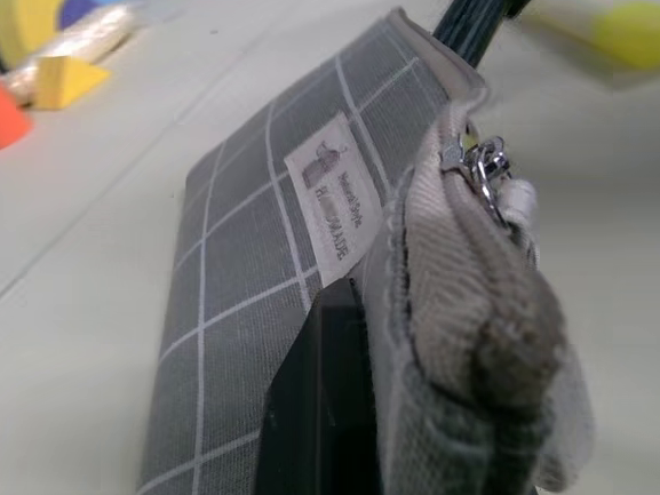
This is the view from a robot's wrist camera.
<question>does the camera sit more than 0.1 m from the spot at pixel (475, 180)
Write 1 for yes and 0 for no.</question>
<answer>0</answer>
<question>What is the depth value of the spot at pixel (28, 266)? Reply in plain English.</question>
<answer>The spot at pixel (28, 266) sits 0.257 m from the camera.</answer>
<question>Let me know the depth of the spot at pixel (25, 121). Reply in plain English.</question>
<answer>Judging by eye, the spot at pixel (25, 121) is 0.428 m from the camera.</answer>
<question>Roughly how far is the spot at pixel (225, 456) from the spot at pixel (28, 266) in the actual scene? Reply in plain English.</question>
<answer>The 3D distance between the spot at pixel (225, 456) and the spot at pixel (28, 266) comes to 0.211 m.</answer>
<question>Say the depth of the spot at pixel (344, 214). Reply in plain English.</question>
<answer>The distance between the lens and the spot at pixel (344, 214) is 0.128 m.</answer>
<question>between the spot at pixel (225, 456) and the spot at pixel (248, 72) which is further from camera
Reply in plain English.</question>
<answer>As for the spot at pixel (225, 456) and the spot at pixel (248, 72), the farther away is the spot at pixel (248, 72).</answer>
<question>how far away is the spot at pixel (453, 168) from the camera in this shot
Reply in plain English.</question>
<answer>Relative to the camera, the spot at pixel (453, 168) sits at a depth of 0.075 m.</answer>
